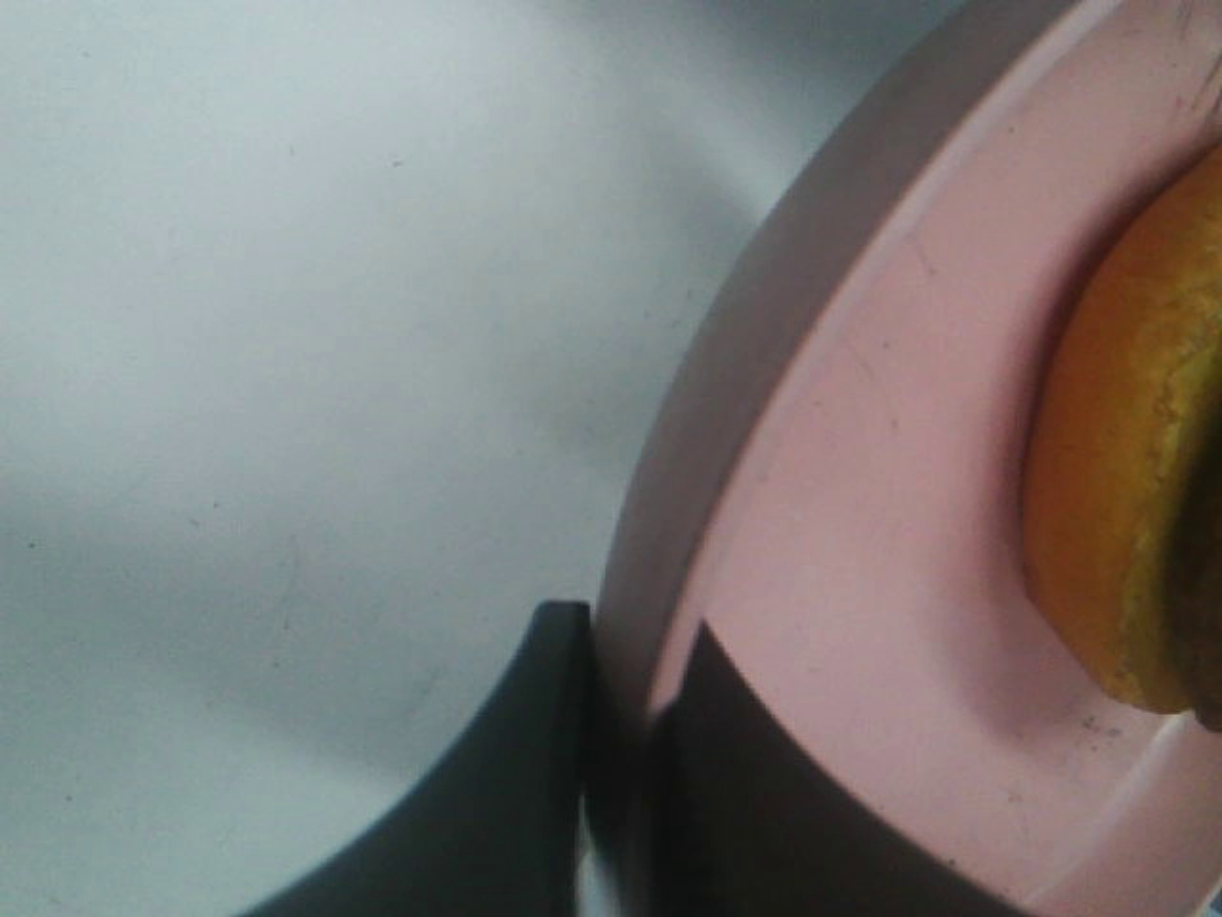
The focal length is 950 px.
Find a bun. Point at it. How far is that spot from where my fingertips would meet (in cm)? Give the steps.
Where the fingertips would meet: pixel (612, 669), depth ≈ 12.0 cm
Bun: pixel (1127, 480), depth ≈ 12.3 cm
Ahead = object depth - fingertip depth = 12.3 - 12.0 = 0.3 cm
Right of the fingertips ≈ 6.6 cm
Down from the fingertips ≈ -2.4 cm
Straight-line distance = sqrt(ahead^2 + right^2 + down^2) = sqrt(0.3^2 + 6.6^2 + (-2.4)^2) = 7.0 cm
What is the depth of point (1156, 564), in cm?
12.6
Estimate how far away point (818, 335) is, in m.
0.073
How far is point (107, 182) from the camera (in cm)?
20.1
